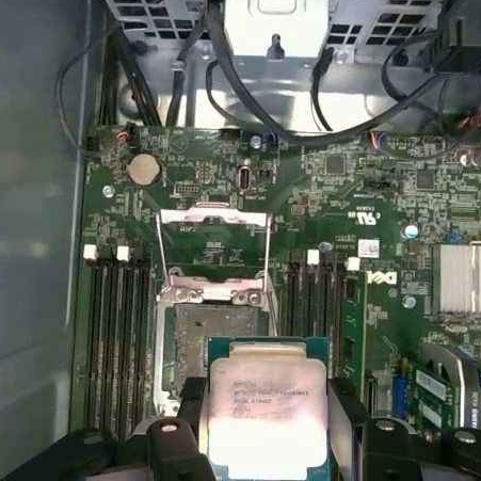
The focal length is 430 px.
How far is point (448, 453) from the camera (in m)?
0.102
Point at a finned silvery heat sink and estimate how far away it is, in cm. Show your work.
Location: (473, 278)
Edge pixels: (473, 244), (473, 314)
Size in pixels = 314 - 244 = 70 px
Actual size ~ 4.2 cm
Distance = focal length * actual size / size in pixels = 430 * 4.2 / 70 = 25.8 cm
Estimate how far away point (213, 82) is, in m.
0.293
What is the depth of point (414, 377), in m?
0.238
